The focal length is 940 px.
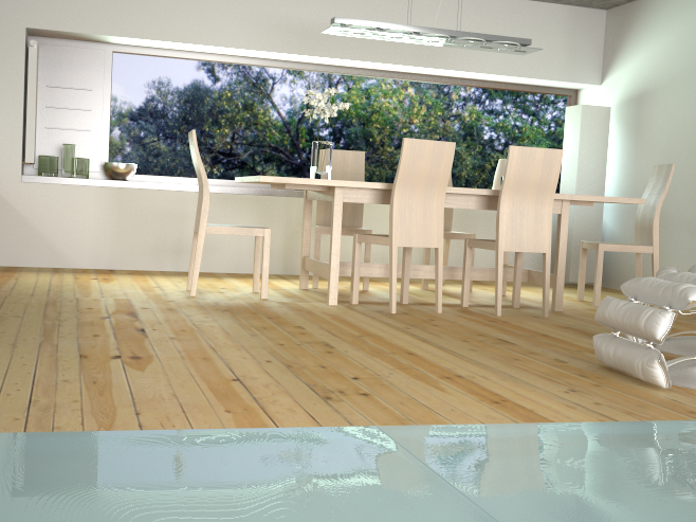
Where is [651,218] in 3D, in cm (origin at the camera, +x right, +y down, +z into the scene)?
(212, -30, 656)

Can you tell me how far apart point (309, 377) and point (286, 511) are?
1.46m

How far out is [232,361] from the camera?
11.9 ft

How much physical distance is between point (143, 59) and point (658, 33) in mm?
4193

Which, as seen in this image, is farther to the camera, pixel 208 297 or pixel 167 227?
pixel 167 227

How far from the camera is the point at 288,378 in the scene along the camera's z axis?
3346 mm

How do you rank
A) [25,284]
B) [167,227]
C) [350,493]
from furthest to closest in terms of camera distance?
[167,227] > [25,284] > [350,493]

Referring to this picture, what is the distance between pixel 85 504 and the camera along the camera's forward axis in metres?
1.91

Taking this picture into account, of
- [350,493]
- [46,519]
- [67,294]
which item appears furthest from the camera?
[67,294]

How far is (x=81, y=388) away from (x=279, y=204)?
4728 millimetres

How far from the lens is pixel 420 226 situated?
5.54 m

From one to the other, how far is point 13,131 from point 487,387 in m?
4.92

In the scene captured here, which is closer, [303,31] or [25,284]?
[25,284]

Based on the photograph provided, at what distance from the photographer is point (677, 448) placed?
264 centimetres

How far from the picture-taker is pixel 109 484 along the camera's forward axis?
80.7 inches

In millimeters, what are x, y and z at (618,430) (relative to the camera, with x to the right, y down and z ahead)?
(815, 510, 2821)

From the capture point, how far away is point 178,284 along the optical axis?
6.45 metres

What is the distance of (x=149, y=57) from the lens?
7.67 metres

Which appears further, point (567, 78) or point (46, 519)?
point (567, 78)

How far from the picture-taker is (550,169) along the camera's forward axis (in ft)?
18.5

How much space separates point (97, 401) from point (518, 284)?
3.80 metres

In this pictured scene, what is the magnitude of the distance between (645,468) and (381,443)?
27.1 inches

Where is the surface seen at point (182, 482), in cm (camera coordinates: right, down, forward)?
(-37, 49, 209)
